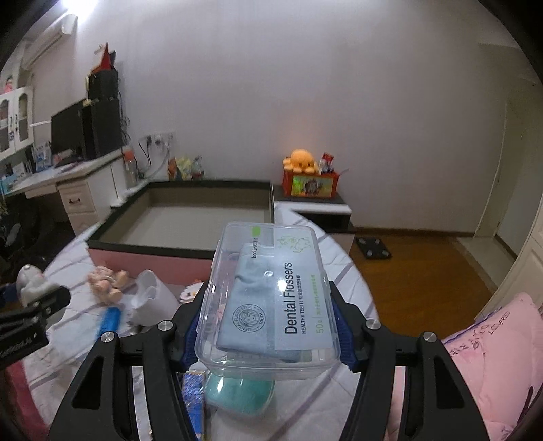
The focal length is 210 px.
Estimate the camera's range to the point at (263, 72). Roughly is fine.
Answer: 101 cm.
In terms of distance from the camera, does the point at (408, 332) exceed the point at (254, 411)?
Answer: Yes.
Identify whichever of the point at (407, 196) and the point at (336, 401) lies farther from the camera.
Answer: The point at (407, 196).
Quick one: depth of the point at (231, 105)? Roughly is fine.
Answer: 112 cm.
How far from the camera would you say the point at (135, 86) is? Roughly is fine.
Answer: 95 cm.
